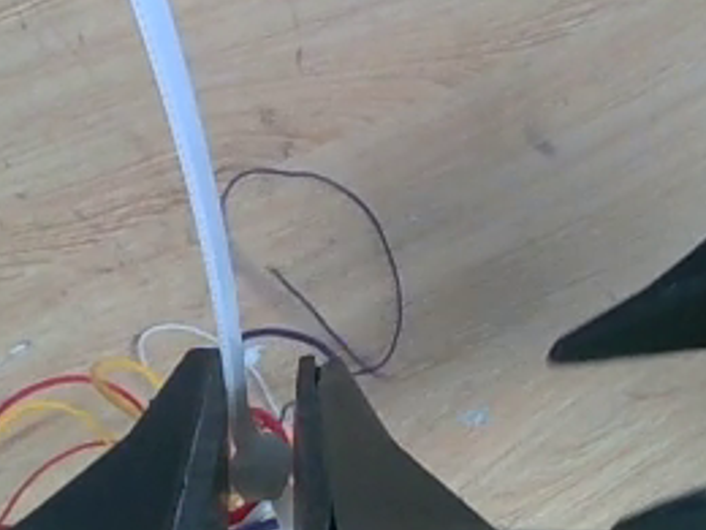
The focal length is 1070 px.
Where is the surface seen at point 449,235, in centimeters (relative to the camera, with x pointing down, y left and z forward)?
(-1.6, -5.0, 56.9)

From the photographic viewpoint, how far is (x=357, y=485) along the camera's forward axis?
0.09 m

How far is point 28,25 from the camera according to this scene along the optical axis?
1.697 feet

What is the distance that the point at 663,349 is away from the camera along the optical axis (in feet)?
1.32

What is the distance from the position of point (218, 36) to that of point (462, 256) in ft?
0.57

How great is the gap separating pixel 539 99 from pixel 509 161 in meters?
0.05

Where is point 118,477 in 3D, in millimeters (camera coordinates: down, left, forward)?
(19, 21, 95)

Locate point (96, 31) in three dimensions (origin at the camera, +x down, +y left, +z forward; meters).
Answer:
(-0.119, 0.131, 0.532)

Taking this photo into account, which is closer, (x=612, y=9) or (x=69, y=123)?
(x=69, y=123)

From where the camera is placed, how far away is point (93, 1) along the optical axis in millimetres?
537

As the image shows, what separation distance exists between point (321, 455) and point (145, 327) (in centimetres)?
39.3

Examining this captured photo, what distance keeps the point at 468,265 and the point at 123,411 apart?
201 mm

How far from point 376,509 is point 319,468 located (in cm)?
1.2

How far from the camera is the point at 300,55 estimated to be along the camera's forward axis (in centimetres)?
57.6

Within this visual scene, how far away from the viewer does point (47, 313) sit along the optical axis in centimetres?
46.8

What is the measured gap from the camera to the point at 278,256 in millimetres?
525

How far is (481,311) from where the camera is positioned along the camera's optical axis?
56.0 cm

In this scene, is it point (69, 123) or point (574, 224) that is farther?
point (574, 224)

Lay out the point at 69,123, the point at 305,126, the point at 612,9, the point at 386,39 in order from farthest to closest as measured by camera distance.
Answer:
the point at 612,9 > the point at 386,39 > the point at 305,126 > the point at 69,123

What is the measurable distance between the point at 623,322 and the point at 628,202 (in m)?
0.26

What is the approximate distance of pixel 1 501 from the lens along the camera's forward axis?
432 millimetres

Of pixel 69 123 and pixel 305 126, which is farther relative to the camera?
pixel 305 126

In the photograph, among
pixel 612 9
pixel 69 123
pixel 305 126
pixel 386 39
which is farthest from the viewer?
pixel 612 9
